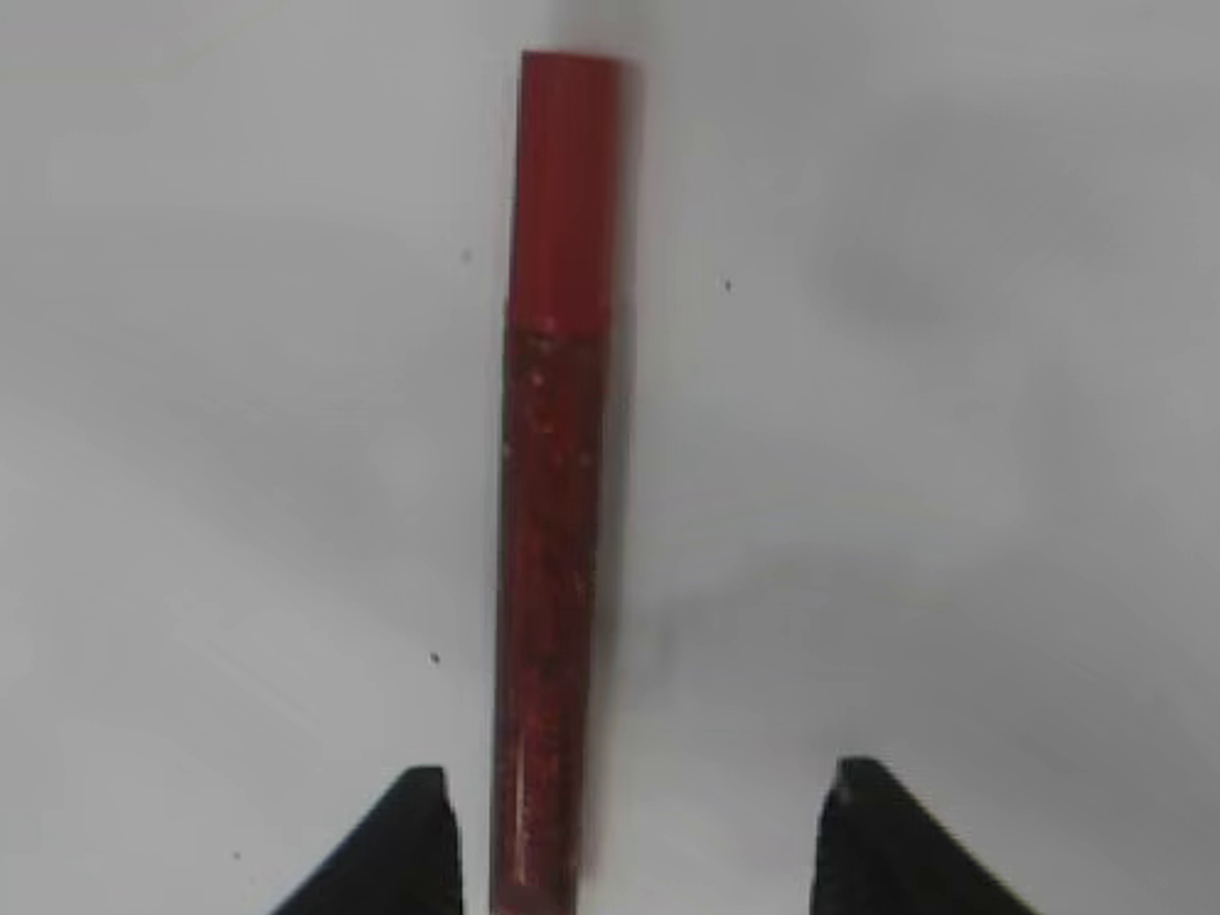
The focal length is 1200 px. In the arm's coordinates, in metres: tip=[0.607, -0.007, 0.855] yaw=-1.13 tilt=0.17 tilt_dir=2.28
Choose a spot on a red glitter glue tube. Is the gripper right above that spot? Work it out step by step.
Red glitter glue tube: pixel (544, 493)
Where the gripper would land: (691, 526)
Offset right in the image ~ -0.019 m
Offset up in the image ~ 0.010 m
Image right, in the arm's axes = (cos(yaw), sin(yaw)) = (cos(-1.13), sin(-1.13)) = (0.427, -0.904)
Image up, in the arm's axes = (-sin(yaw), cos(yaw)) = (0.904, 0.427)
Move = offset right * image right + offset up * image up = -0.019 * (0.427, -0.904) + 0.010 * (0.904, 0.427) = (0.001, 0.021) m
Goal = tip + move = (0.607, -0.007) + (0.001, 0.021) = (0.608, 0.014) m
Distance to move = sqrt(0.001**2 + 0.021**2) = 0.021 m
Lined up (within 0.02 m)? 0.021 >= 0.02, so no
